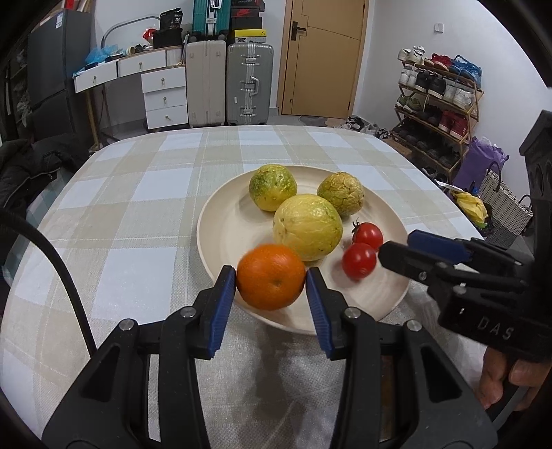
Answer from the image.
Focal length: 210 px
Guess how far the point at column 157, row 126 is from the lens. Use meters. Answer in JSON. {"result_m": 1.719}
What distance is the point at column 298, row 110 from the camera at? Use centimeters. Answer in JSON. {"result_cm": 240.5}
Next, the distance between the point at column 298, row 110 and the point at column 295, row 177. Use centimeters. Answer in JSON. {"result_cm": 248.3}
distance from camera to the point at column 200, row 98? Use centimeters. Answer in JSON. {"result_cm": 165.0}
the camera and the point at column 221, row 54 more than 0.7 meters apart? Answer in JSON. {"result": true}
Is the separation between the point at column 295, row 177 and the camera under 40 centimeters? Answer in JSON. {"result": true}
